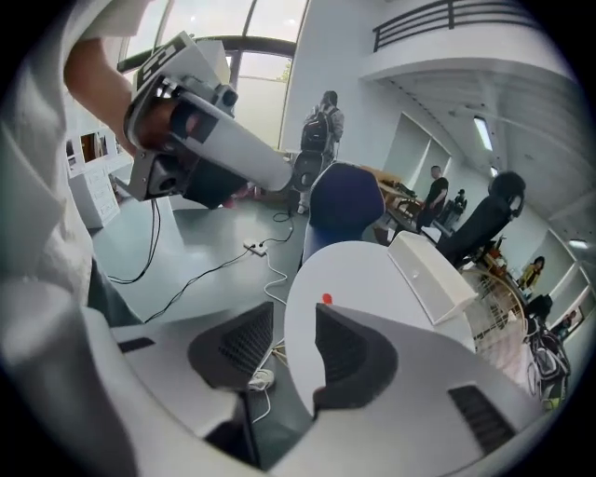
### So how far away from us is the point at (352, 133) in this picture? A rough figure will do.
223 centimeters.

### Please identify which of the point at (394, 260) and the point at (409, 271) is nearest the camera.
The point at (409, 271).

### What's the camera depth reading for the point at (235, 270)? A rough figure will do.
101 centimeters.

### Which of the two, the point at (362, 160) or the point at (348, 134), is further from the camera?
The point at (362, 160).

